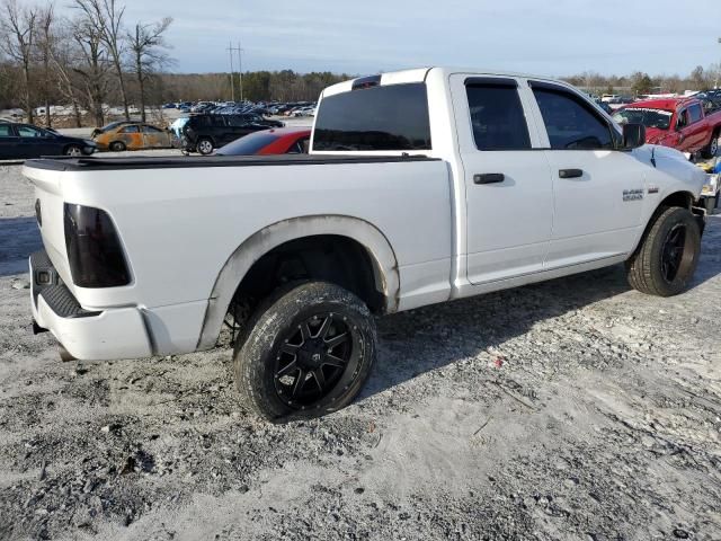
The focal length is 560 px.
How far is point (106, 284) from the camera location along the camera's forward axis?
2496mm

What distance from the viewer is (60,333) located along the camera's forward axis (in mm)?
2598

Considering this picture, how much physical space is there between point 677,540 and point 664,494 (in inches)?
12.1

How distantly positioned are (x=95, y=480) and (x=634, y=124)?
4.40m

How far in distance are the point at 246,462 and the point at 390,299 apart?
1.22m

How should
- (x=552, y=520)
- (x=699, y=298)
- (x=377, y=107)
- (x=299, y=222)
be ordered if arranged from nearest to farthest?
(x=552, y=520), (x=299, y=222), (x=377, y=107), (x=699, y=298)

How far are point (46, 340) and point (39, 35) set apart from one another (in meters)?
48.3

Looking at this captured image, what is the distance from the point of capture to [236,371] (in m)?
2.99

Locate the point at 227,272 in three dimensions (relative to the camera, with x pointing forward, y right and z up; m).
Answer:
(2.75, -0.65, -0.01)

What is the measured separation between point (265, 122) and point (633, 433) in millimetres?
26609

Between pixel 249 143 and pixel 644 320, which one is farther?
pixel 249 143

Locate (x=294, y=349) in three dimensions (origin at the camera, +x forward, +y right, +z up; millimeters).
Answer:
(3043, -355, -428)

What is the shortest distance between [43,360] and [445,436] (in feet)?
9.09

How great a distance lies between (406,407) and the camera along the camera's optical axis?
3348mm

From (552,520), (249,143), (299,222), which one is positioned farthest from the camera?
(249,143)

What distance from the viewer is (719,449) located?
2.94 m

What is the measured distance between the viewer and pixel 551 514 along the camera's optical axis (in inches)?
96.8

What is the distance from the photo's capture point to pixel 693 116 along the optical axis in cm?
1457

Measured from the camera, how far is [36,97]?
4584 centimetres

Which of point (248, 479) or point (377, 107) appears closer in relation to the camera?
point (248, 479)

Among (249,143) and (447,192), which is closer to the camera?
(447,192)

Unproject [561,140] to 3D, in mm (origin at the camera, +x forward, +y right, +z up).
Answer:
(4168, 1483, 960)

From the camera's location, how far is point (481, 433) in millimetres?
3084
